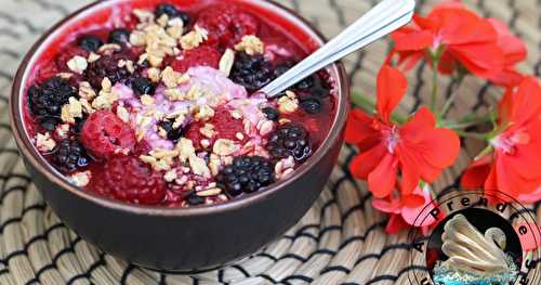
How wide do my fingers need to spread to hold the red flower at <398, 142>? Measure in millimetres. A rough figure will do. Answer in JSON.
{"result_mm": 42}
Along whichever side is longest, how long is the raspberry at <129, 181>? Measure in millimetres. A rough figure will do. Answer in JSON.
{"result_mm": 24}
